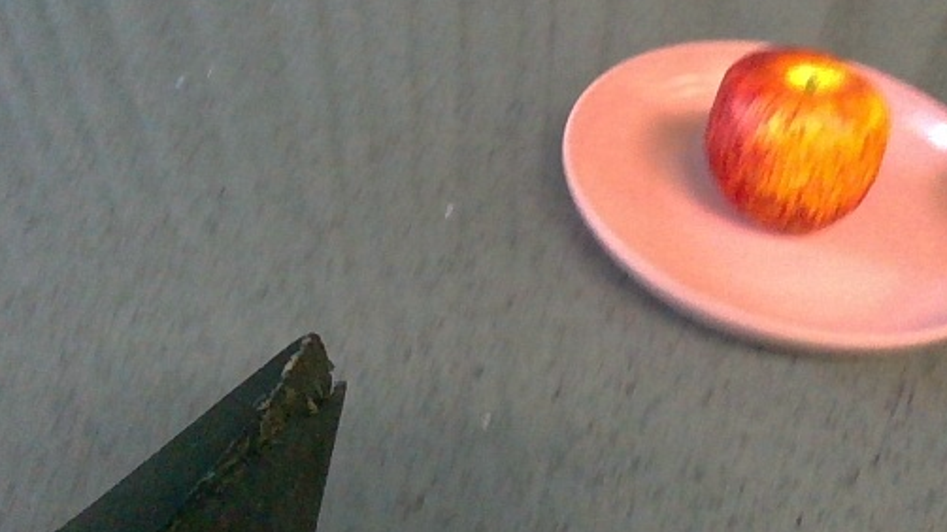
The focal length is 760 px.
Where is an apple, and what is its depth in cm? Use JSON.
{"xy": [798, 136], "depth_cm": 27.5}
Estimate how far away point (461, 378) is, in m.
0.255
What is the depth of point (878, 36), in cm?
48.2
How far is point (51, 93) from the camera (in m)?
0.372
